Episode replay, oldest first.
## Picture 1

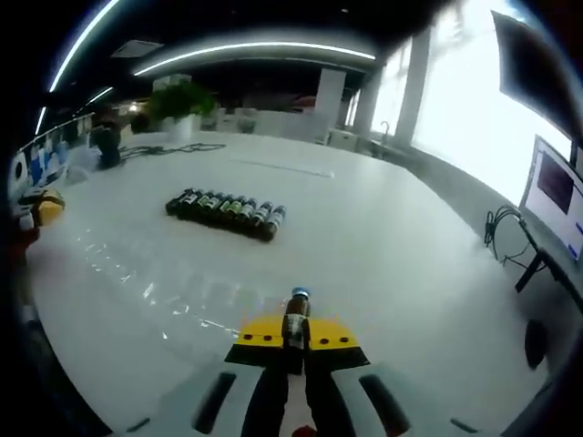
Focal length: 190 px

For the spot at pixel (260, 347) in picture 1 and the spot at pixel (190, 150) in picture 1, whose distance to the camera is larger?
the spot at pixel (190, 150) in picture 1
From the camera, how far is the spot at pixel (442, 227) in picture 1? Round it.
36cm
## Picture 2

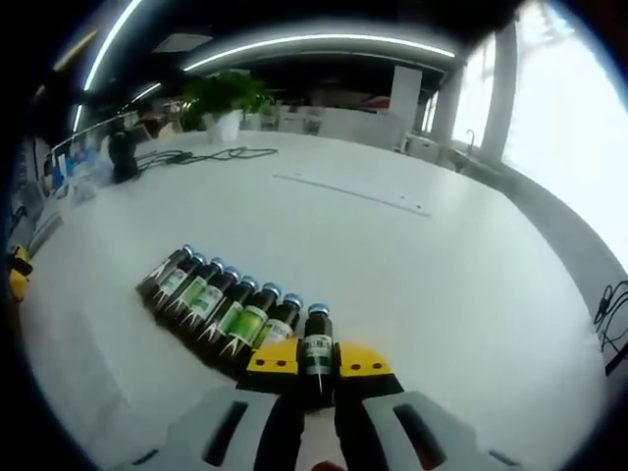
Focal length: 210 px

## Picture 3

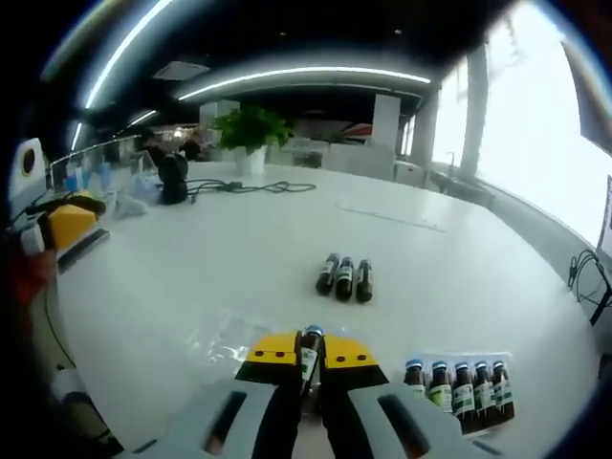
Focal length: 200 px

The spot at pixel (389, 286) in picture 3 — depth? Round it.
24cm
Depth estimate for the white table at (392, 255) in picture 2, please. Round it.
22cm
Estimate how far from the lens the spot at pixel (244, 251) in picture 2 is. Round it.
20cm
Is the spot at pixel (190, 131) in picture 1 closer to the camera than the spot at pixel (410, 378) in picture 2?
no
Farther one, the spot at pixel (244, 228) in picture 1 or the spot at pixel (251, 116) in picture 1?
the spot at pixel (251, 116) in picture 1
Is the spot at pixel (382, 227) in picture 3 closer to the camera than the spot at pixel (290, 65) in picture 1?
yes
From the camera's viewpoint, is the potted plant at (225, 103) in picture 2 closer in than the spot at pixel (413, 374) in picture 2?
no
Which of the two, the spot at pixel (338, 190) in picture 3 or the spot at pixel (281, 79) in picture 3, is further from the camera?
the spot at pixel (281, 79) in picture 3
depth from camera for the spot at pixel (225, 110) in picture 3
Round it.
446cm
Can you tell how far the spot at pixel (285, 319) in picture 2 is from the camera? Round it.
12cm
